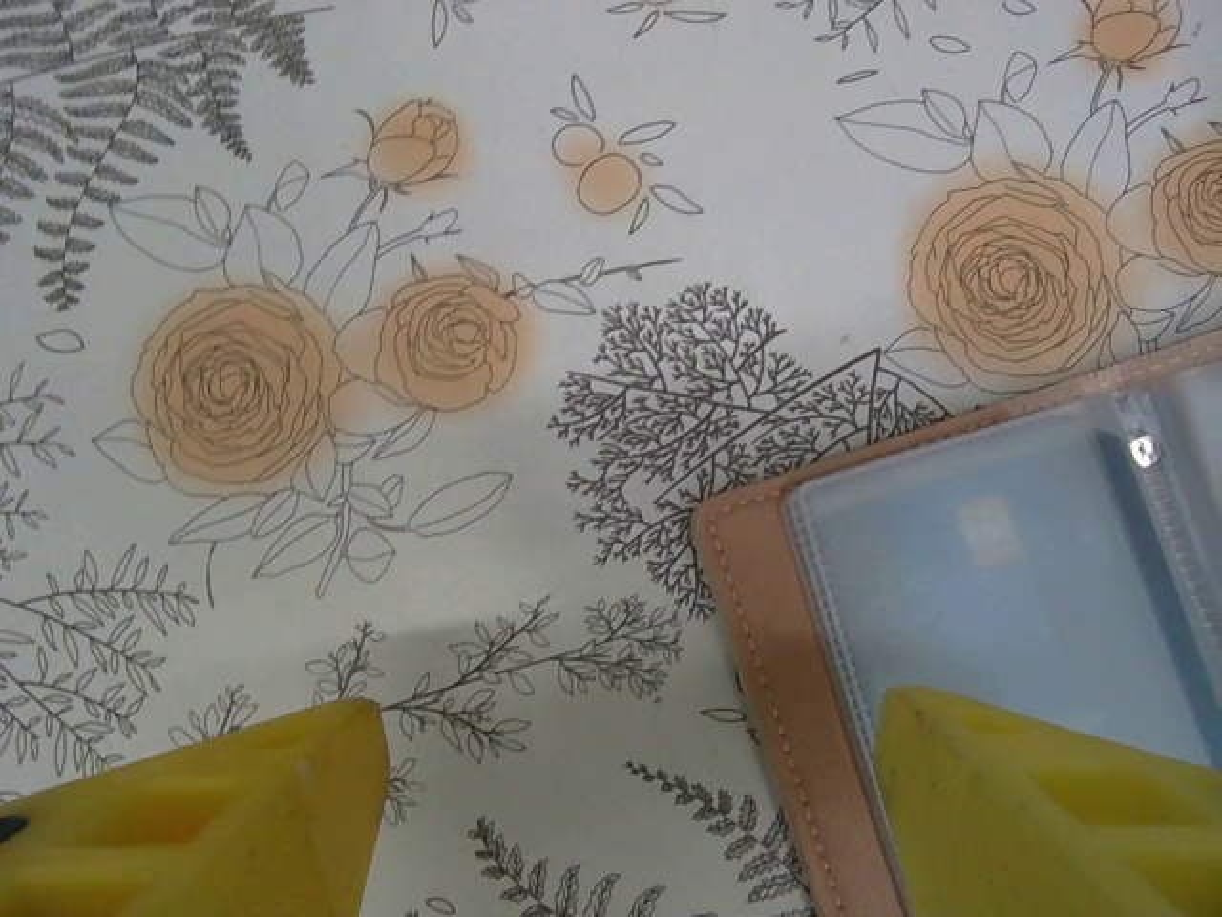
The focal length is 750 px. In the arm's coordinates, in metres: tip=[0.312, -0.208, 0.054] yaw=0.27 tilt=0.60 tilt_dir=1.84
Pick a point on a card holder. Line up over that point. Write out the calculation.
Card holder: at (1012, 554)
Spot straight below the gripper: (631, 685)
Gap right in the image ≈ 0.064 m
Gap up in the image ≈ 0.022 m
Image right, in the arm's axes = (cos(yaw), sin(yaw)) = (cos(0.27), sin(0.27)) = (0.964, 0.267)
Image up, in the arm's axes = (-sin(yaw), cos(yaw)) = (-0.267, 0.964)
Move = gap right · image right + gap up · image up = 0.064 · (0.964, 0.267) + 0.022 · (-0.267, 0.964) = (0.056, 0.038) m
Goal = tip + move = (0.312, -0.208) + (0.056, 0.038) = (0.368, -0.170) m
Length of the move = √(0.056² + 0.038²) = 0.068 m
Lined up before moving (within 0.02 m)? 0.068 ≥ 0.02, so no
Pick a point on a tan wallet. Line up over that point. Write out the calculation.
Tan wallet: at (791, 658)
Spot straight below the gripper: (631, 685)
Gap right in the image ≈ 0.028 m
Gap up in the image ≈ 0.006 m
Image right, in the arm's axes = (cos(yaw), sin(yaw)) = (cos(0.27), sin(0.27)) = (0.964, 0.267)
Image up, in the arm's axes = (-sin(yaw), cos(yaw)) = (-0.267, 0.964)
Move = gap right · image right + gap up · image up = 0.028 · (0.964, 0.267) + 0.006 · (-0.267, 0.964) = (0.025, 0.013) m
Goal = tip + move = (0.312, -0.208) + (0.025, 0.013) = (0.337, -0.195) m
Length of the move = √(0.025² + 0.013²) = 0.028 m
Lined up before moving (within 0.02 m)? 0.028 ≥ 0.02, so no
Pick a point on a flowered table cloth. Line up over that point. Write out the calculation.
Flowered table cloth: at (409, 300)
Spot straight below the gripper: (631, 685)
Gap right in the image ≈ -0.040 m
Gap up in the image ≈ 0.071 m
Image right, in the arm's axes = (cos(yaw), sin(yaw)) = (cos(0.27), sin(0.27)) = (0.964, 0.267)
Image up, in the arm's axes = (-sin(yaw), cos(yaw)) = (-0.267, 0.964)
Move = gap right · image right + gap up · image up = -0.040 · (0.964, 0.267) + 0.071 · (-0.267, 0.964) = (-0.058, 0.058) m
Goal = tip + move = (0.312, -0.208) + (-0.058, 0.058) = (0.254, -0.150) m
Length of the move = √((-0.058)² + 0.058²) = 0.082 m
Lined up before moving (within 0.02 m)? 0.082 ≥ 0.02, so no
